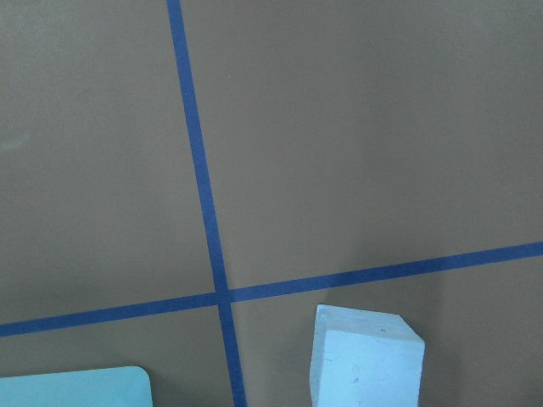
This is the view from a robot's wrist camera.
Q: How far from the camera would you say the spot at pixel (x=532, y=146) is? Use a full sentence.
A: From the viewpoint of this photo, the spot at pixel (x=532, y=146) is 28.8 centimeters away.
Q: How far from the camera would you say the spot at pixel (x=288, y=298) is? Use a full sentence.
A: From the viewpoint of this photo, the spot at pixel (x=288, y=298) is 30.0 centimeters away.
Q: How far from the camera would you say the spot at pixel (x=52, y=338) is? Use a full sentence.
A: From the viewpoint of this photo, the spot at pixel (x=52, y=338) is 30.9 centimeters away.
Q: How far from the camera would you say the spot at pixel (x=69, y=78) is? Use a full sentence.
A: From the viewpoint of this photo, the spot at pixel (x=69, y=78) is 30.1 centimeters away.
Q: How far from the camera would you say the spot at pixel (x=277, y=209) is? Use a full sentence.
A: From the viewpoint of this photo, the spot at pixel (x=277, y=209) is 29.8 centimeters away.
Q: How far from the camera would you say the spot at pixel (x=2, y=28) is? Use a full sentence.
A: From the viewpoint of this photo, the spot at pixel (x=2, y=28) is 30.2 centimeters away.
